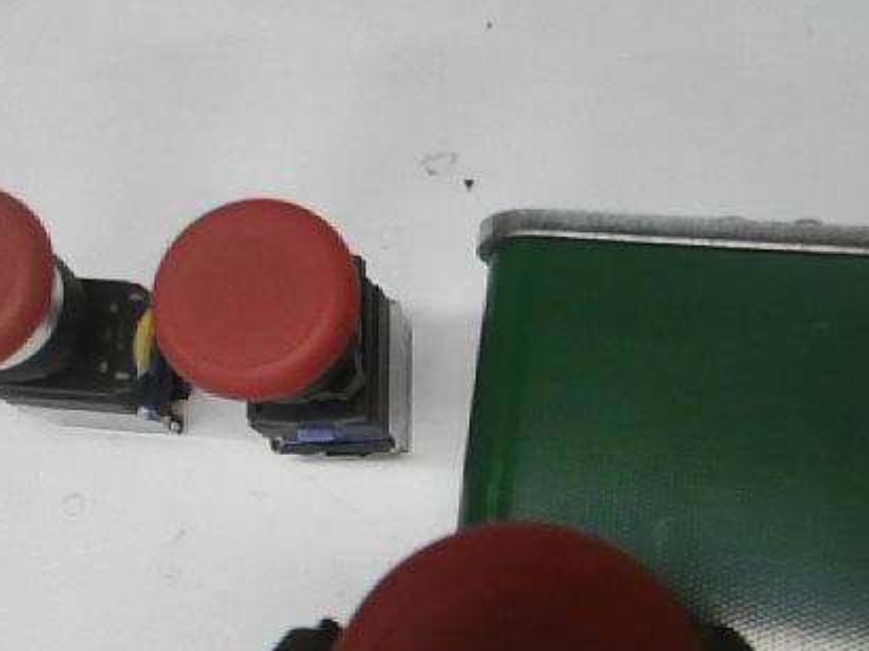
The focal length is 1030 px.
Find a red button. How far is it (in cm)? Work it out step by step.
Position in the image: (256, 299)
Endpoints: (155, 300), (360, 300)
Size in the image = 360 − 155 = 205 px
Actual size ≈ 3.7 cm
Distance = focal length × actual size / size in the image = 1030 × 3.7 / 205 = 18.6 cm
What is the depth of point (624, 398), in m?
0.182
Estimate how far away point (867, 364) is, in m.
0.178
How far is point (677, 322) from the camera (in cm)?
18.3
